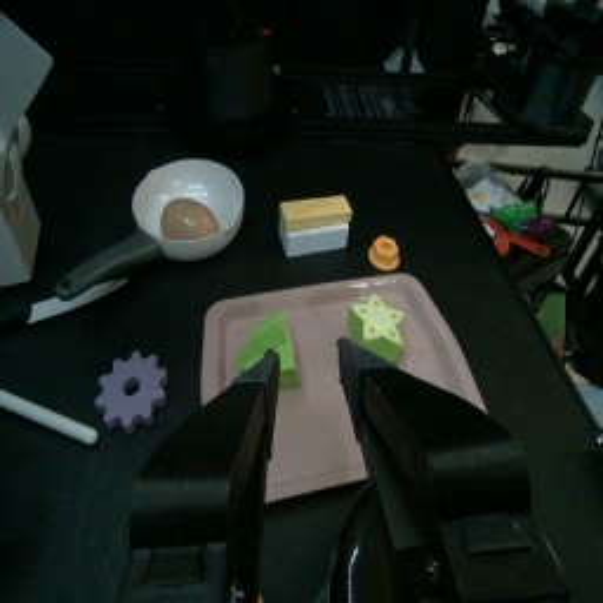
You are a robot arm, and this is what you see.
depth to the white bowl located at (215, 189) (cm): 44
camera range to the pink board located at (422, 342) (cm): 35
distance between point (168, 123) and the white bowl located at (215, 189) (cm): 15
how much farther point (168, 123) is than point (451, 316) (cm): 15
distance from camera to point (104, 505) (cm): 25
